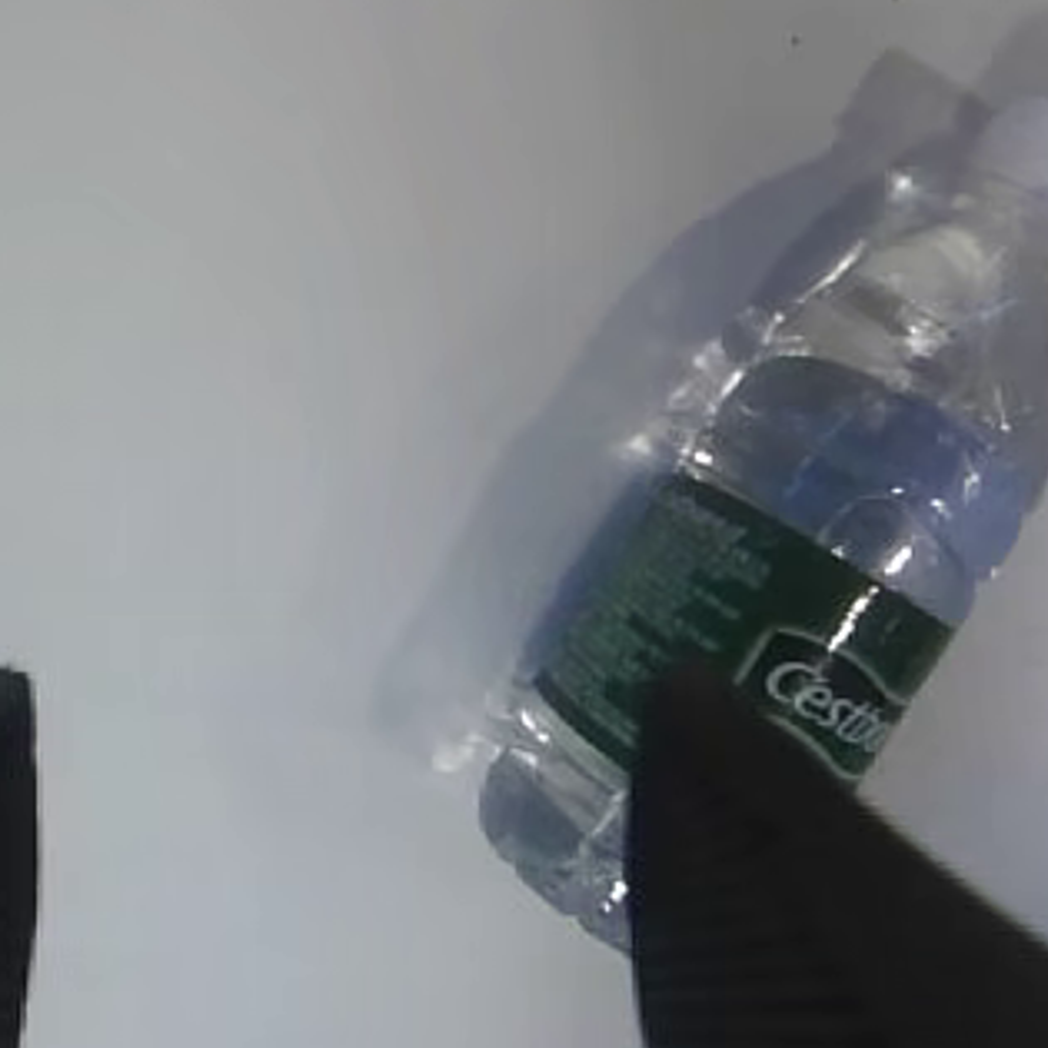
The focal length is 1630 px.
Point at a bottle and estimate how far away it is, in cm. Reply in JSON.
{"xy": [850, 454], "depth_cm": 29.6}
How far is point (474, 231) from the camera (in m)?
0.348
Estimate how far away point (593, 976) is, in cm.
35.6
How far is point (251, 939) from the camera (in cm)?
35.8
